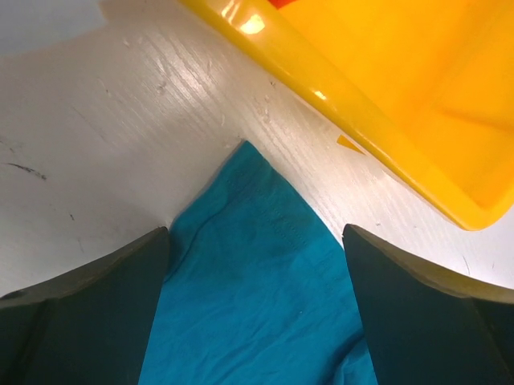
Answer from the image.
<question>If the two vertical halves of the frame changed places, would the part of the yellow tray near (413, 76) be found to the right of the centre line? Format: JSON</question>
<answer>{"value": "no"}</answer>
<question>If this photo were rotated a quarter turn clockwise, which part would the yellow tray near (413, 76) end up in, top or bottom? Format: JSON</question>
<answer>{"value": "bottom"}</answer>
